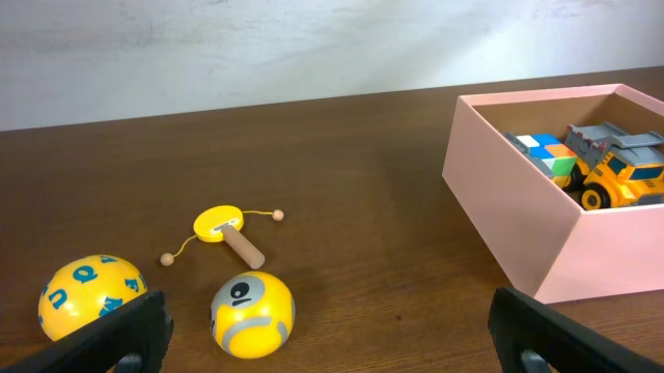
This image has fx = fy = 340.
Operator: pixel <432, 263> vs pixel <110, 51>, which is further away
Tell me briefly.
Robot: It's pixel <110, 51>.
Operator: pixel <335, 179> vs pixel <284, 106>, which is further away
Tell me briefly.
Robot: It's pixel <284, 106>.
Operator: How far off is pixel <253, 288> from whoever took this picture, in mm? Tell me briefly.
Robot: 220mm from the camera.
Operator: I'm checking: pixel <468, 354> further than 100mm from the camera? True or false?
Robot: True
